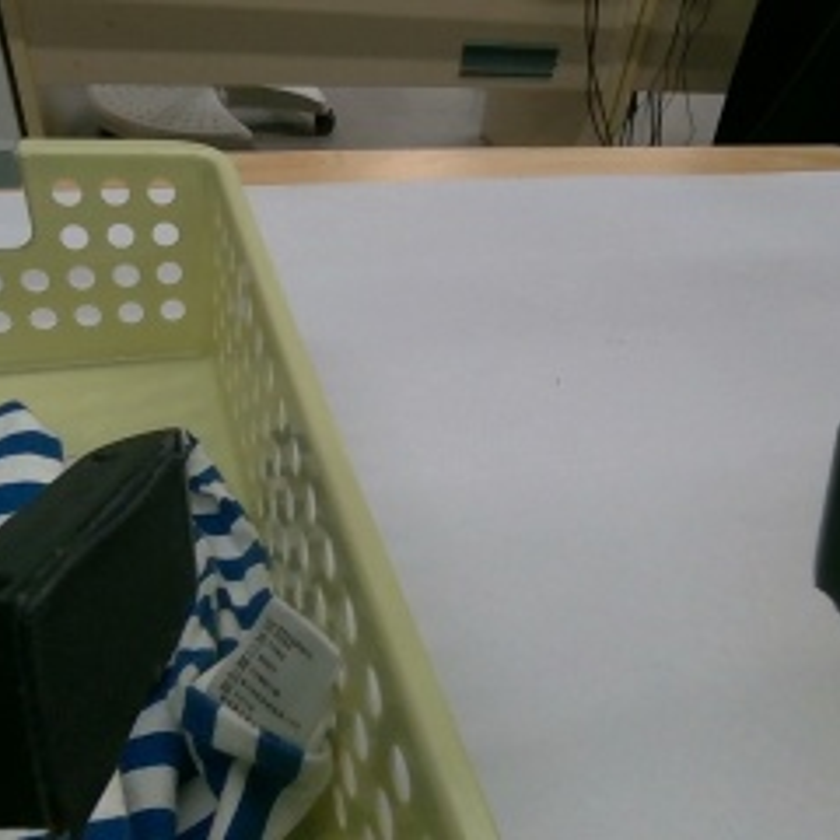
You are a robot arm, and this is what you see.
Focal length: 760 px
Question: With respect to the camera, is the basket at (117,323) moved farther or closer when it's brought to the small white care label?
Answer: Closer.

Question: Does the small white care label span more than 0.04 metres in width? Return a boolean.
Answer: False

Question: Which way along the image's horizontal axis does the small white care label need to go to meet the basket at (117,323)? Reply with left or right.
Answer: Left.

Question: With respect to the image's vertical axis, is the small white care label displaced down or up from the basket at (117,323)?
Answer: Down.

